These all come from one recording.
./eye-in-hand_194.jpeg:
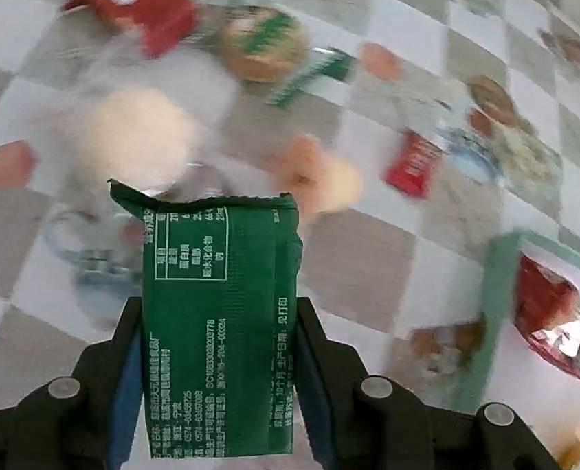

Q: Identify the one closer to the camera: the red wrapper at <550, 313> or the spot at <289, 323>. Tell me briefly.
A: The spot at <289, 323>, I think.
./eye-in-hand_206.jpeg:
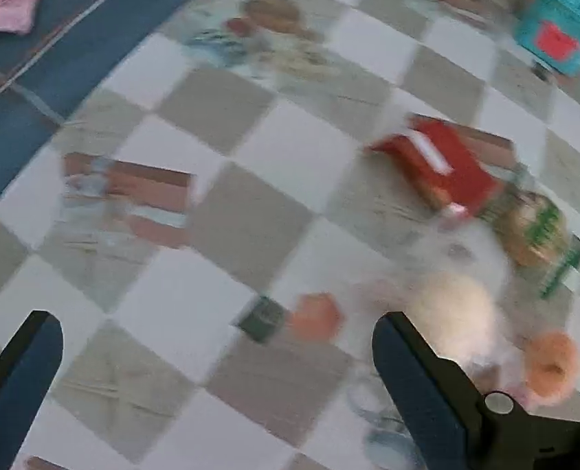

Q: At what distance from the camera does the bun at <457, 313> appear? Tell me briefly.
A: About 20.6 cm from the camera.
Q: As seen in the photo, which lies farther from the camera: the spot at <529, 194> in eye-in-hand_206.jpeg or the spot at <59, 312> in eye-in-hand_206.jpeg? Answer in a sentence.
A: My answer is the spot at <529, 194> in eye-in-hand_206.jpeg.
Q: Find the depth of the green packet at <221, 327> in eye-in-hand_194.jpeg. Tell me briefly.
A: Maybe 10.0 cm.
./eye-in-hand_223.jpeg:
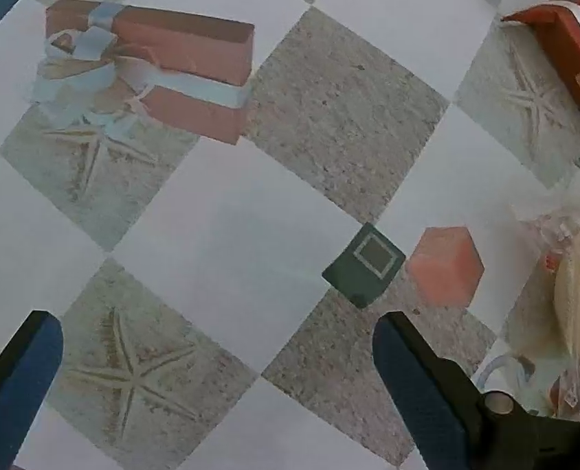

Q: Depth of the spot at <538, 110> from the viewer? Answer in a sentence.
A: The spot at <538, 110> sits about 15.3 cm away.
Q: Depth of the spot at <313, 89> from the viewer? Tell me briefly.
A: Approximately 14.6 cm.
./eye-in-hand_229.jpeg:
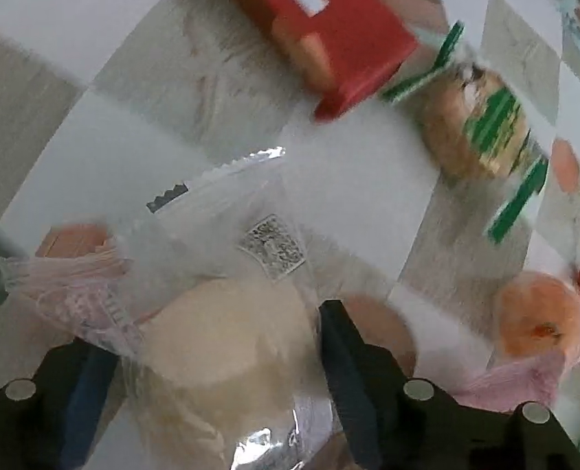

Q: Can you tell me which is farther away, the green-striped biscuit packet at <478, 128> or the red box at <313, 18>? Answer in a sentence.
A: The farther one is the green-striped biscuit packet.
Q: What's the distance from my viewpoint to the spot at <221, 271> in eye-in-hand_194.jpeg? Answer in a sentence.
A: I'd say 10.1 cm.
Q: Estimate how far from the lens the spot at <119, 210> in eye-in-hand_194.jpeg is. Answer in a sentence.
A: Its depth is about 20.5 cm.
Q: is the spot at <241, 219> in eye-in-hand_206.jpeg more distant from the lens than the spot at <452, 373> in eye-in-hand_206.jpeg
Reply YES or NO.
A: YES
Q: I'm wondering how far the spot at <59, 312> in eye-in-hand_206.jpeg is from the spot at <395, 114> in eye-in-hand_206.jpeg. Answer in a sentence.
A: The distance is about 25.9 cm.
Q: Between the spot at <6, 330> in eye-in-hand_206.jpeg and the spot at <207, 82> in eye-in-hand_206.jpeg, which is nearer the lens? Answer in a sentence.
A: The spot at <6, 330> in eye-in-hand_206.jpeg is closest.
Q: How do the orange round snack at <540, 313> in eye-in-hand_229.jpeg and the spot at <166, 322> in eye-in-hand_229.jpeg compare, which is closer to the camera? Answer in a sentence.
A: The spot at <166, 322> in eye-in-hand_229.jpeg sits closer.
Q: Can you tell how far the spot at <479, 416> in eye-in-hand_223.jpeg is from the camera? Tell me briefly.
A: 7.4 cm from the camera.
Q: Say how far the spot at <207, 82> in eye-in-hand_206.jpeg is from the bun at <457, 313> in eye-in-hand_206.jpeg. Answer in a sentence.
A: It comes to 22.0 cm.
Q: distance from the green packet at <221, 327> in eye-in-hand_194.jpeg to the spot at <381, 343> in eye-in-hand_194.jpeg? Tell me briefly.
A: Somewhere around 14.9 cm.
